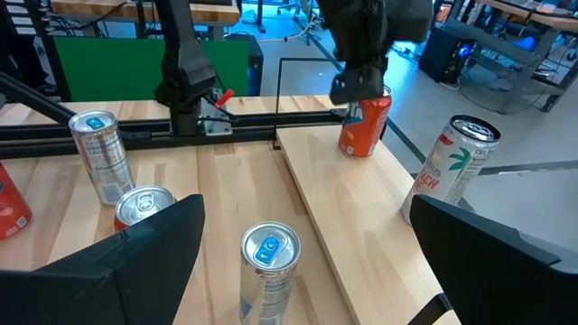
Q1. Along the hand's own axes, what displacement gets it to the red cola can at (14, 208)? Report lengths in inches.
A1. 14.0 to the left, then 5.2 down, then 8.9 forward

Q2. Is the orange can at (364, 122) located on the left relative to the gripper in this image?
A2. No.

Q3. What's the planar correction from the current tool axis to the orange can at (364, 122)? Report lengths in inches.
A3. 4.6 to the right, then 2.3 down

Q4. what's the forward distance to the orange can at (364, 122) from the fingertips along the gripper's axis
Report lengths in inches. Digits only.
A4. 15.2

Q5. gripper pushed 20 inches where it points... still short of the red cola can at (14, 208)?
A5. No.

